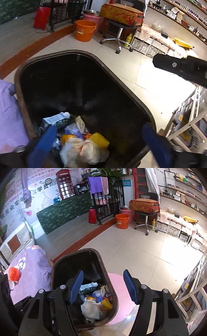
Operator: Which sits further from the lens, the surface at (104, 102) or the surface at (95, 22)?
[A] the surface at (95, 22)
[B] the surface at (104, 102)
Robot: A
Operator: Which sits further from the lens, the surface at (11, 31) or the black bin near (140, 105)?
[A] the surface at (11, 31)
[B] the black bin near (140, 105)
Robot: A
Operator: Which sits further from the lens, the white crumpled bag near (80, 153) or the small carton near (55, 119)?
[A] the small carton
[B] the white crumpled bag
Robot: A
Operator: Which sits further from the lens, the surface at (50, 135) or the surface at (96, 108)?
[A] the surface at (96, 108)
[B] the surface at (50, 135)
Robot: A
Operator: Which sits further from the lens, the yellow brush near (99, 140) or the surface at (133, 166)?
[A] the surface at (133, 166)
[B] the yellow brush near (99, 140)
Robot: B
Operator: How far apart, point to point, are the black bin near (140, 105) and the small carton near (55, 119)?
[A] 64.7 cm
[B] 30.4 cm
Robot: B
